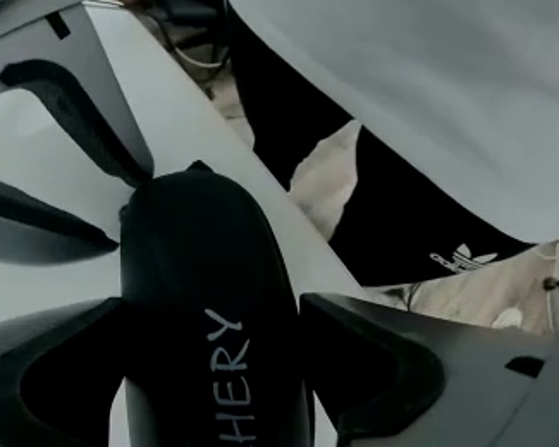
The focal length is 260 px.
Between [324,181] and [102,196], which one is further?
[324,181]

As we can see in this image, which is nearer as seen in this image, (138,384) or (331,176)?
(138,384)

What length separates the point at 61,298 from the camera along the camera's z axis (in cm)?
11.7

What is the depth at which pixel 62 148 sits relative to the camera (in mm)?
136

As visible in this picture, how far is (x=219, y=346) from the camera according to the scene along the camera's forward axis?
0.093m

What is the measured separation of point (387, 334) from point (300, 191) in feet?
3.220

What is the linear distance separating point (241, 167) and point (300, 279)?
72 millimetres

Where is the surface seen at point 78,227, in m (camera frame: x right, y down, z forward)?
(-0.084, 0.005, 0.090)

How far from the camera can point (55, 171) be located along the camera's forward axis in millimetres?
131

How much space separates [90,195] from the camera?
134 millimetres

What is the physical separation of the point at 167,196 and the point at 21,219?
0.200ft

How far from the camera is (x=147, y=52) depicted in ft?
0.548

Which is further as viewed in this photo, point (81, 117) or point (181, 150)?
point (181, 150)

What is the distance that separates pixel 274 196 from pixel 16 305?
17.3cm

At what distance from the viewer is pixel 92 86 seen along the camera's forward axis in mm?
77

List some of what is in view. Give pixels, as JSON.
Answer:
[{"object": "black glasses case", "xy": [214, 398]}]

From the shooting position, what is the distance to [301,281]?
5.65 inches

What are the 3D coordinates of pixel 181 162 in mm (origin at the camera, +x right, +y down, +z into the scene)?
(-59, -37, 147)
